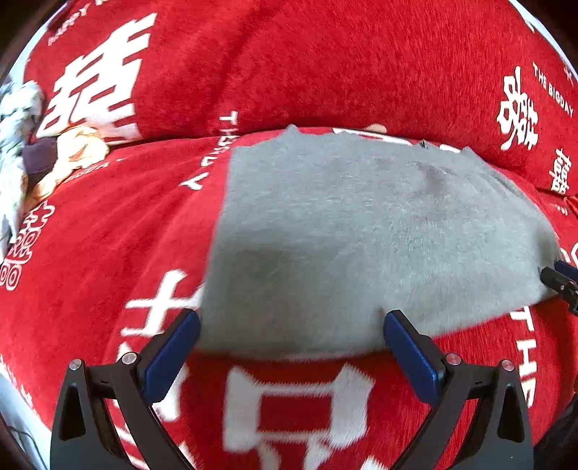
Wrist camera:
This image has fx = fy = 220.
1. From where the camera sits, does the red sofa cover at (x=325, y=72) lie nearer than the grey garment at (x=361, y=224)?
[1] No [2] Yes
1
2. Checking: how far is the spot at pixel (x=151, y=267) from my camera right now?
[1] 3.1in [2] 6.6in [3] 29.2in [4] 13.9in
2
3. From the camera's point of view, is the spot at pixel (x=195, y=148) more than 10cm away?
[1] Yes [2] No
1
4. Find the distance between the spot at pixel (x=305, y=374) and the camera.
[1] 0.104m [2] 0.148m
1
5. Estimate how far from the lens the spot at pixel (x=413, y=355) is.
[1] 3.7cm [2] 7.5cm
2
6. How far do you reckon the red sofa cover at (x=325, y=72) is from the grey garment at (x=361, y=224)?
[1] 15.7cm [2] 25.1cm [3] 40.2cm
2
